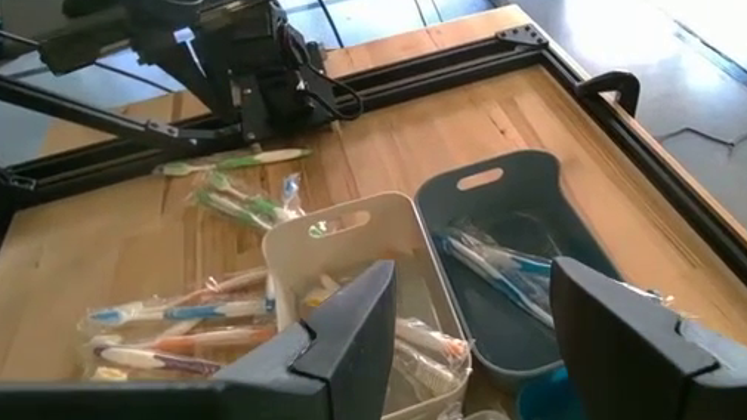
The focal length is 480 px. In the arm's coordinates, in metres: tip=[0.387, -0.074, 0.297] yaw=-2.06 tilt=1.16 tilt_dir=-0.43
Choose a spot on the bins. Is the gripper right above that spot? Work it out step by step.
Bins: pixel (453, 327)
Where the gripper would land: below the picture
Gap right in the picture ~ -0.030 m
Gap up in the picture ~ 0.122 m
Picture right, in the arm's axes = (cos(yaw), sin(yaw)) = (cos(-2.06), sin(-2.06)) = (-0.470, -0.883)
Picture up, in the arm's axes = (-sin(yaw), cos(yaw)) = (0.883, -0.470)
Move = gap right * picture right + gap up * picture up = -0.030 * (-0.470, -0.883) + 0.122 * (0.883, -0.470) = (0.122, -0.031) m
Goal = tip + move = (0.387, -0.074) + (0.122, -0.031) = (0.509, -0.105) m
Length of the move = sqrt(0.122**2 + (-0.031)**2) = 0.126 m
Lined up (within 0.02 m)? 0.126 >= 0.02, so no
